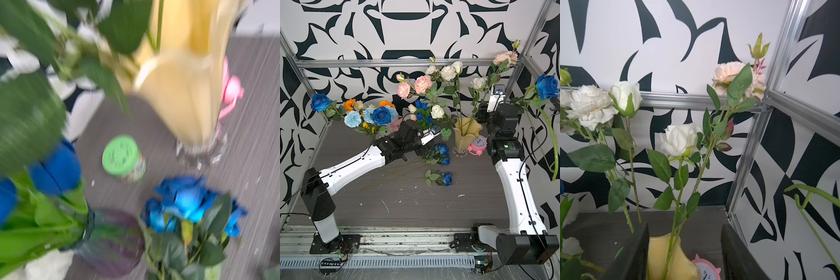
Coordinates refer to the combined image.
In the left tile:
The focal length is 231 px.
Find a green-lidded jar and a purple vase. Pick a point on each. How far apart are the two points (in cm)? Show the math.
Green-lidded jar: pixel (122, 154), depth ≈ 39.9 cm
Purple vase: pixel (112, 243), depth ≈ 30.4 cm
Offset in the image plane ≈ 11.5 cm
Depth offset = 39.9 − 30.4 = 9.5 cm
Straight-line distance = √(offset in the image plane² + depth offset²) = √(11.5² + 9.5²) = 14.9 cm
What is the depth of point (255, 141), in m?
0.37
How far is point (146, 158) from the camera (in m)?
0.44
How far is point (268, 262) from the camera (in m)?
0.30
